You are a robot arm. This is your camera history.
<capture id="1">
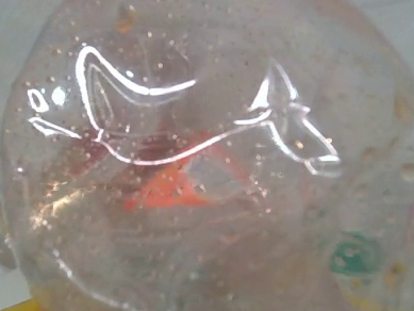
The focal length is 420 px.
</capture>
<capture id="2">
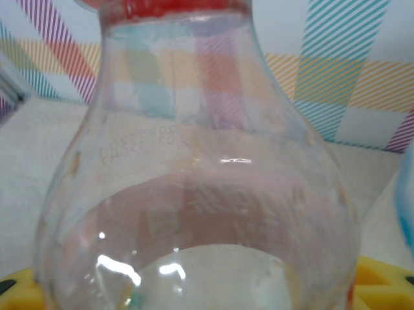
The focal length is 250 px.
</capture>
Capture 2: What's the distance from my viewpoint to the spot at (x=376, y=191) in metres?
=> 0.413
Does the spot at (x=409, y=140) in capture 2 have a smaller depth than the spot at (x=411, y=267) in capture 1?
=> No.
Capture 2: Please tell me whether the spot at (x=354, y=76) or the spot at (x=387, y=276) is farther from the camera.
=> spot at (x=354, y=76)
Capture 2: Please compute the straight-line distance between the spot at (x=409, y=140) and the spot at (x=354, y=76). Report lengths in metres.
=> 0.167
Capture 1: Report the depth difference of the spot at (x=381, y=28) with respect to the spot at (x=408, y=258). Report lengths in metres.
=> 0.068
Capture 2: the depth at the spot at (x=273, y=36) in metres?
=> 0.368
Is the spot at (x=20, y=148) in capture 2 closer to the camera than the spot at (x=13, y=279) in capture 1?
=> No.
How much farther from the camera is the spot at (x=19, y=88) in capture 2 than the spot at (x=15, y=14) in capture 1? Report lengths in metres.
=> 0.232
